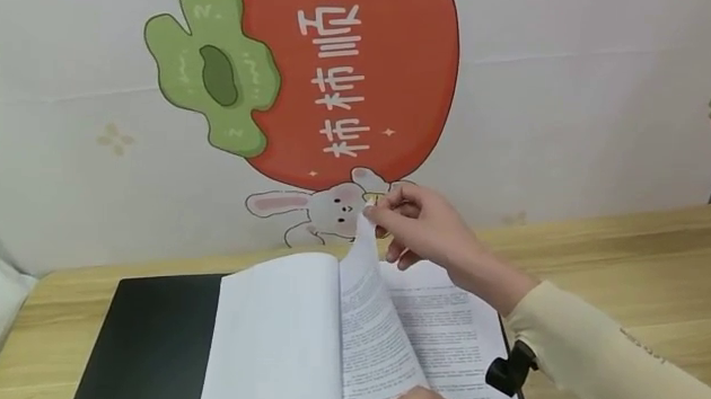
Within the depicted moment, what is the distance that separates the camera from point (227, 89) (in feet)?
1.926

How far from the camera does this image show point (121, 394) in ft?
2.823

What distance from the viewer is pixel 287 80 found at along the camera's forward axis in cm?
58.3

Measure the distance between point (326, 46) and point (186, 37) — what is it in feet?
0.487

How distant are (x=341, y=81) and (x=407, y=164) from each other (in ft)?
0.501

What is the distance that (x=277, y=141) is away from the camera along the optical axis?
0.640m

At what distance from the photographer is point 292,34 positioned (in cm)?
54.7

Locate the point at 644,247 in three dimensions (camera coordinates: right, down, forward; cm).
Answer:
(37.7, 6.9, 68.3)

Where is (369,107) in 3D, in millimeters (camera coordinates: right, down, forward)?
(17, -121, 610)

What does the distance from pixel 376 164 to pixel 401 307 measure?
0.640 feet

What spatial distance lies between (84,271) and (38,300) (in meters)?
0.065

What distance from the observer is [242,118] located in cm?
61.4

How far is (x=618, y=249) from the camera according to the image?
2.250 ft

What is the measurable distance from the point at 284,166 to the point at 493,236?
315 mm

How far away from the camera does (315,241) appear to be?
0.751 m

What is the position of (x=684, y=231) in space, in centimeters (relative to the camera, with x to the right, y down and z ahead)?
(43.5, 4.6, 69.2)

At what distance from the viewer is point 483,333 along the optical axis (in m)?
0.622

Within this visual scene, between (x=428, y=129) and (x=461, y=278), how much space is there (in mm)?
237
